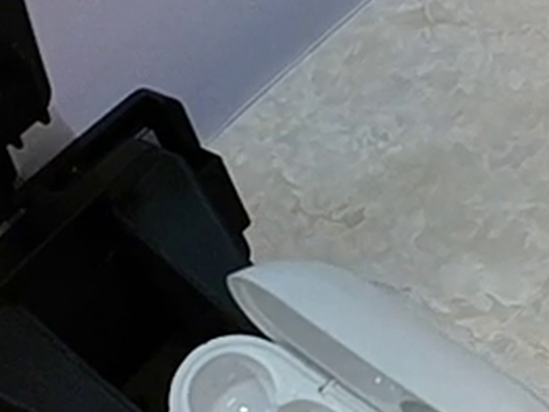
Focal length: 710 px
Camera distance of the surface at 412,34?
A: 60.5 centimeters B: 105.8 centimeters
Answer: A
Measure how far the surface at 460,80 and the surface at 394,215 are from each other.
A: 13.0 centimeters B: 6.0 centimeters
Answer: A
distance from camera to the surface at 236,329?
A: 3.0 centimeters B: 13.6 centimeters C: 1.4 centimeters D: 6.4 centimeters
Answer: B
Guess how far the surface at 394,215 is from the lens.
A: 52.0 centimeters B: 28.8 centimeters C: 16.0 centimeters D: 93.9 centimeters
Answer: A
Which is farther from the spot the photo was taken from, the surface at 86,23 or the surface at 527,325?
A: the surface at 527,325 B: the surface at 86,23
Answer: B
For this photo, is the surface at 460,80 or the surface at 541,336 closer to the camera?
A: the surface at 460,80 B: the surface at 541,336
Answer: B
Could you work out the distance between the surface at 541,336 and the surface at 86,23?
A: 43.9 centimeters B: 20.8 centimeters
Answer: A
